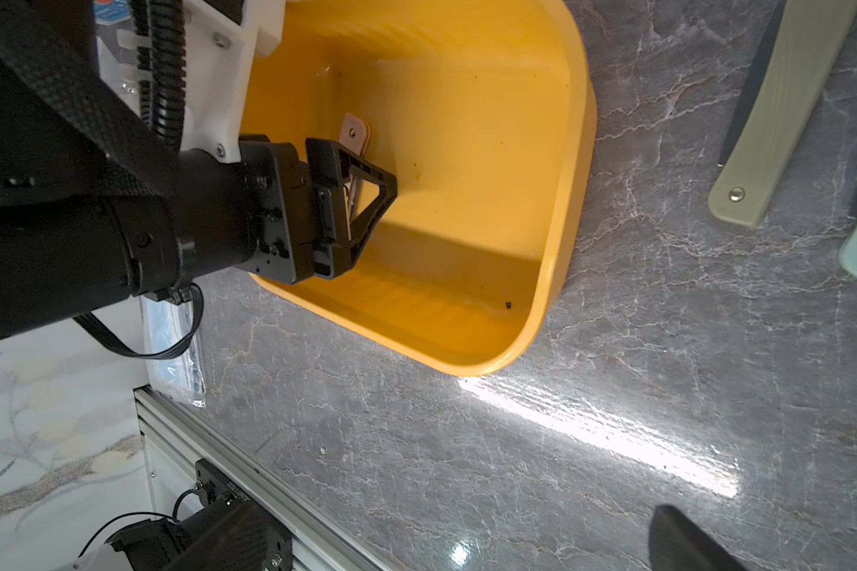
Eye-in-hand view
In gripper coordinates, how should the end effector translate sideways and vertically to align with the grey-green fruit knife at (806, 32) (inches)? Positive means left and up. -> -5.3, 4.3
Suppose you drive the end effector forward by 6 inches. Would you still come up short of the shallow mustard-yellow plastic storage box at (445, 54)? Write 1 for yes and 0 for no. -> 1
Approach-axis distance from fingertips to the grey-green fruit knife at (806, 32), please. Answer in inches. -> 4.6
